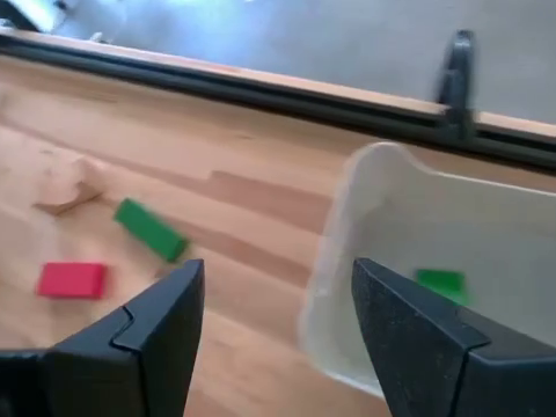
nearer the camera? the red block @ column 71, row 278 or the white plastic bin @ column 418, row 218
The white plastic bin
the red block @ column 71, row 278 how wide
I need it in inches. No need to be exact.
Roughly 1 in
